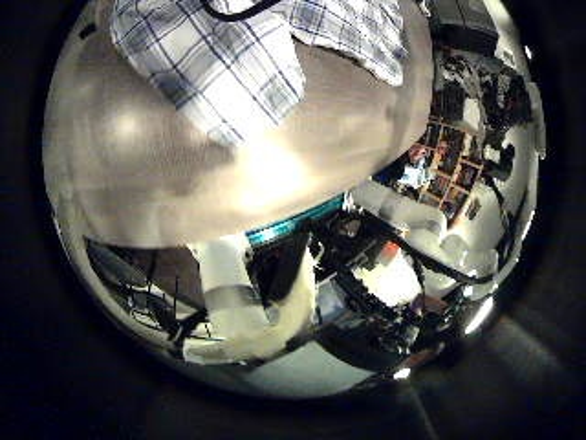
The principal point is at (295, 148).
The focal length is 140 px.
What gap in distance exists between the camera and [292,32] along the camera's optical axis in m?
0.116

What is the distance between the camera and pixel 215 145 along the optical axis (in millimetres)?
125

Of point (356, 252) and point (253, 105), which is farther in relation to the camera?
point (356, 252)

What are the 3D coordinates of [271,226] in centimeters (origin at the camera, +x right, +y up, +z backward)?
(-5.9, -19.8, -32.1)

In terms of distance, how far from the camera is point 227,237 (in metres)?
0.238

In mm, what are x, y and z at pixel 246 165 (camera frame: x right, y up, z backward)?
(-54, -19, -148)

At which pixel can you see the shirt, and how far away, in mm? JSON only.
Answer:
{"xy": [202, 65], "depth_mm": 79}

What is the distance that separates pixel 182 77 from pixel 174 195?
11.8 centimetres

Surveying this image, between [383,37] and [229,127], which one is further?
[383,37]

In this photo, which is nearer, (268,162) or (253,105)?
(253,105)

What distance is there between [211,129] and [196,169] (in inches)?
2.02

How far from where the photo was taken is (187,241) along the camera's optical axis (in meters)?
0.132

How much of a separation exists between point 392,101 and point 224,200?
0.380 metres

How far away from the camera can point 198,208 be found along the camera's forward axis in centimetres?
13.1

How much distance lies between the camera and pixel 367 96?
0.718 ft

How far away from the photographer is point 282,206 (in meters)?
0.195

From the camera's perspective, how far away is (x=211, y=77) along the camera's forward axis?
86mm

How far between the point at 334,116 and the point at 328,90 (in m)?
0.038
